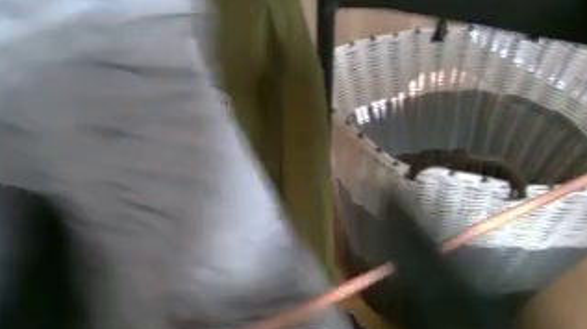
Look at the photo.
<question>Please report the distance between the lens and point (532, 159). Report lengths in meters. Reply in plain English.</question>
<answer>Point (532, 159) lies at roughly 1.123m from the camera.</answer>
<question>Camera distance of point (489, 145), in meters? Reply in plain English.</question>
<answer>Looking through the camera, point (489, 145) is about 1.159m away.</answer>
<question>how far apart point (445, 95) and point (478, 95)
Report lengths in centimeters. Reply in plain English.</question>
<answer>A straight line from point (445, 95) to point (478, 95) would be 5.3cm long.</answer>
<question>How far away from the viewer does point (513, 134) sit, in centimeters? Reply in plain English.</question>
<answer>The camera sees point (513, 134) at a depth of 112.4cm.</answer>
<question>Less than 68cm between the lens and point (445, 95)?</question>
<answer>no</answer>
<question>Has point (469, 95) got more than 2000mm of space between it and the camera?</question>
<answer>no</answer>
